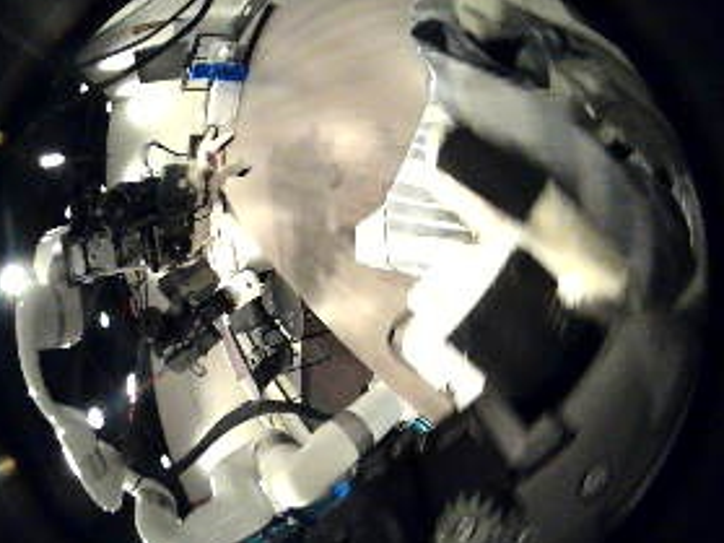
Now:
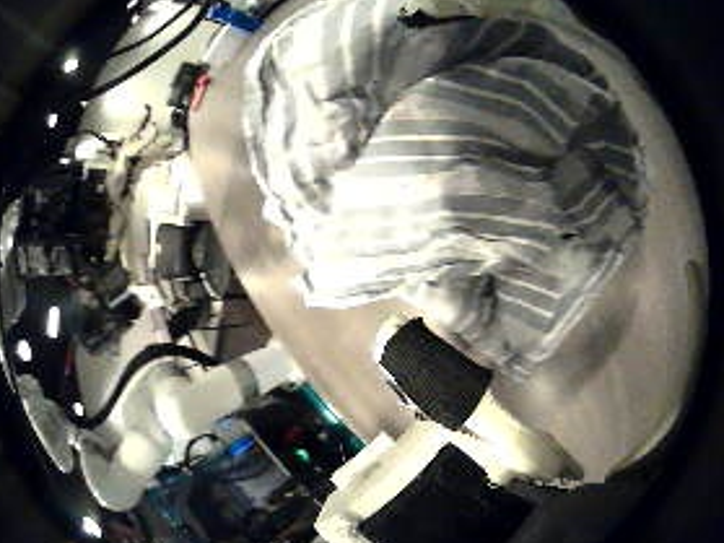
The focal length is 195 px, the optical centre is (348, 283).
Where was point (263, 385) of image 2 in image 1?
[376, 435]
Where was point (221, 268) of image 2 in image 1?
[294, 310]
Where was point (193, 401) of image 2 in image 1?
[305, 469]
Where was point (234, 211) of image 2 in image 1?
[302, 257]
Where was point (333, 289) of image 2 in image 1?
moved
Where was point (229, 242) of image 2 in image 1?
[305, 290]
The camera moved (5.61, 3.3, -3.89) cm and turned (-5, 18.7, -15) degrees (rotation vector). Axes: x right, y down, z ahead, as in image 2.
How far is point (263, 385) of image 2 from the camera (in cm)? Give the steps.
Same point in image 1: (376, 435)
Lens distortion: too large to triangulate
Depth ~ 35.9 cm
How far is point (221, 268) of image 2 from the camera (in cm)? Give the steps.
Same point in image 1: (294, 310)
Lens distortion: too large to triangulate
Depth ~ 117.5 cm
